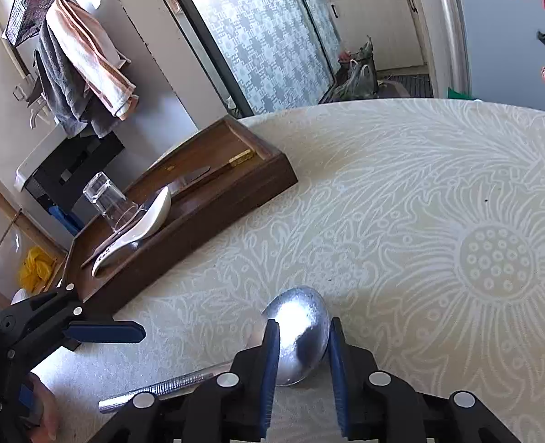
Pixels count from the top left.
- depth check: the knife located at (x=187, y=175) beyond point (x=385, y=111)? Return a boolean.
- True
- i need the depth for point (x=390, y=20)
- 136.5 centimetres
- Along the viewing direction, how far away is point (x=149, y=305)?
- 19.6 centimetres
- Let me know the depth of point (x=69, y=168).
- 79.3 centimetres
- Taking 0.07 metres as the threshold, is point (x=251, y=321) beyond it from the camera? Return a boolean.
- True
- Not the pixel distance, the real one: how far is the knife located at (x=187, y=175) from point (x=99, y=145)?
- 78.8 centimetres
